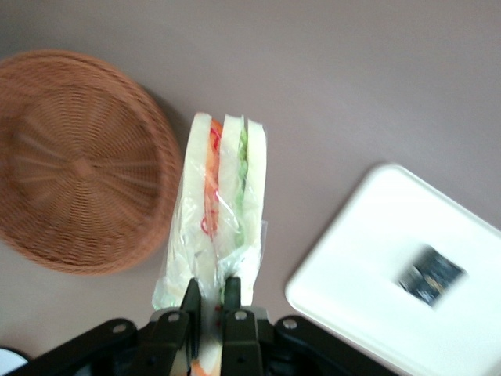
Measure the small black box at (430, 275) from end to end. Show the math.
Real size ≈ 7.2 cm
Opposite edges: (413, 295), (446, 258)
Apparent size = √((446 − 413)² + (295 − 258)²) = 50 px
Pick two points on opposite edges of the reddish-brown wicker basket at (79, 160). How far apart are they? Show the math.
Real size ≈ 28.8 cm
Opposite edges: (91, 57), (91, 274)
Apparent size = 274 − 57 = 217 px
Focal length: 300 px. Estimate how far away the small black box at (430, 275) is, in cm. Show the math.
Depth = focal length × real size ÷ apparent size = 300 × 7.2 ÷ 50 = 43.2 cm
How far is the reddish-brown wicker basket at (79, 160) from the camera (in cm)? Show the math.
Depth = focal length × real size ÷ apparent size = 300 × 28.8 ÷ 217 = 39.8 cm
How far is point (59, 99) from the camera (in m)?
0.403
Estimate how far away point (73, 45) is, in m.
0.400
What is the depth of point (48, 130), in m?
0.417
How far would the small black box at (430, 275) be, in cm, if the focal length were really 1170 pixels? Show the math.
Depth = focal length × real size ÷ apparent size = 1170 × 7.2 ÷ 50 = 168.5 cm
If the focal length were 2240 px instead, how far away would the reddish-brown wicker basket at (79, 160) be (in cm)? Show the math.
Depth = focal length × real size ÷ apparent size = 2240 × 28.8 ÷ 217 = 297.3 cm
